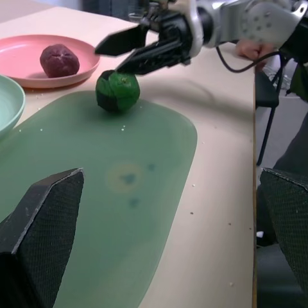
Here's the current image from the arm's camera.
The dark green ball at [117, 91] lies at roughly 311 mm from the camera.
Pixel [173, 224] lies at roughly 227 mm from the camera.
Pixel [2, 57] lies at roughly 427 mm from the camera.
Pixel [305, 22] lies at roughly 302 mm from the camera.
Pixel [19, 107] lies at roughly 311 mm from the camera.
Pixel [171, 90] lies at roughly 422 mm from the camera.
